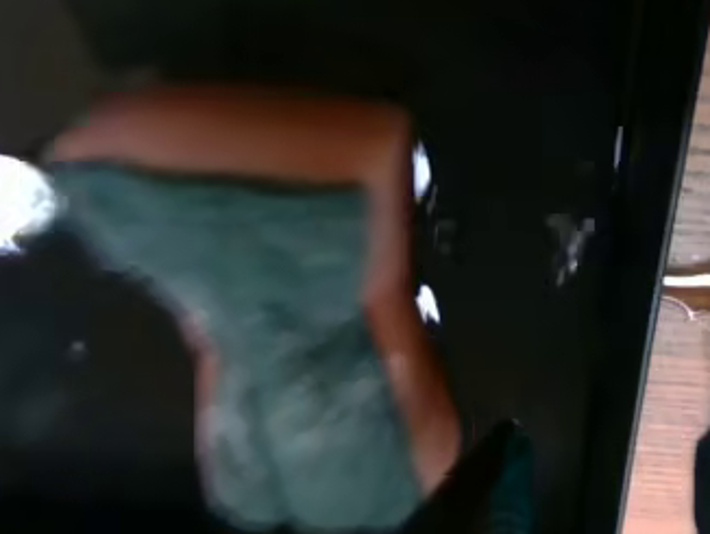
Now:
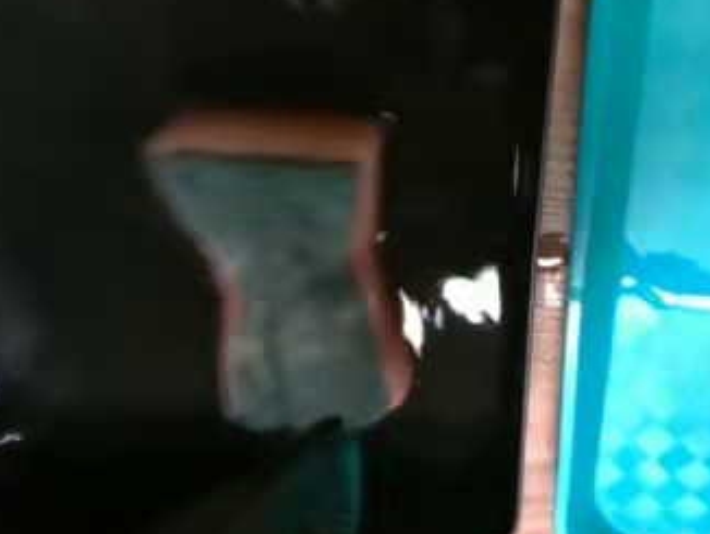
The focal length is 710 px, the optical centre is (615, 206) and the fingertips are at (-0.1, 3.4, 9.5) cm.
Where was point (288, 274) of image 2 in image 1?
[269, 340]
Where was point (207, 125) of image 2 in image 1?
[142, 117]
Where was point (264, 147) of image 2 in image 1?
[222, 158]
